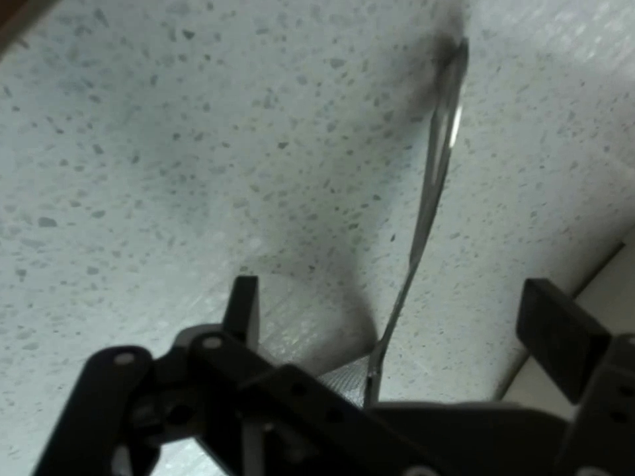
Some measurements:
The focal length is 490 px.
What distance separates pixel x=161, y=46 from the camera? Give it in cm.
roughly 12.8 centimeters
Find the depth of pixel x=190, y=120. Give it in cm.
roughly 14.2 centimeters
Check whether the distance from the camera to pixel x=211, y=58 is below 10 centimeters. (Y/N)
N
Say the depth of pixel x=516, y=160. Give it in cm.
roughly 21.9 centimeters
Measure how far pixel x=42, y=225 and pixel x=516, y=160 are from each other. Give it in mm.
roughly 189 millimeters
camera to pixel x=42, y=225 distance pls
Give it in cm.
roughly 14.0 centimeters
